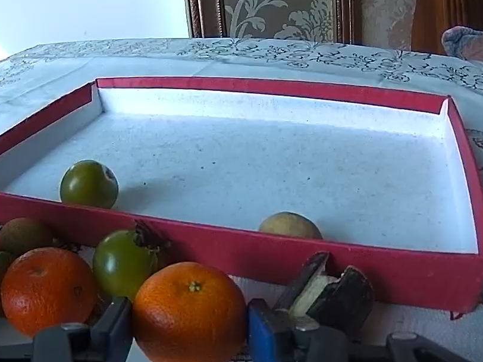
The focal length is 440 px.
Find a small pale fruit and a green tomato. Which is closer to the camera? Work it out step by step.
Small pale fruit: pixel (289, 226), depth ≈ 19.5 cm
Green tomato: pixel (89, 184), depth ≈ 25.0 cm
Comparison: 19.5 < 25.0
Closer to the camera: small pale fruit
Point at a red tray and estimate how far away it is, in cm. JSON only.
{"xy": [214, 242], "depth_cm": 19.4}
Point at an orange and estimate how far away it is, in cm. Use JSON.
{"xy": [190, 326], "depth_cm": 12.7}
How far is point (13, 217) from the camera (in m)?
0.254
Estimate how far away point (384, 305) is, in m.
0.179
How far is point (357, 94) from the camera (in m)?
0.317
